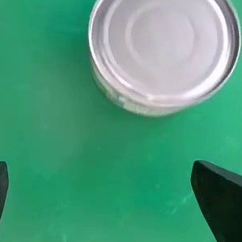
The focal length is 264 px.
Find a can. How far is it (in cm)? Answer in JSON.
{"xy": [163, 45], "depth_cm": 14.9}
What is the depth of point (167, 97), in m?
0.148
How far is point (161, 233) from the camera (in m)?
0.173
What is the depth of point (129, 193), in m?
0.177
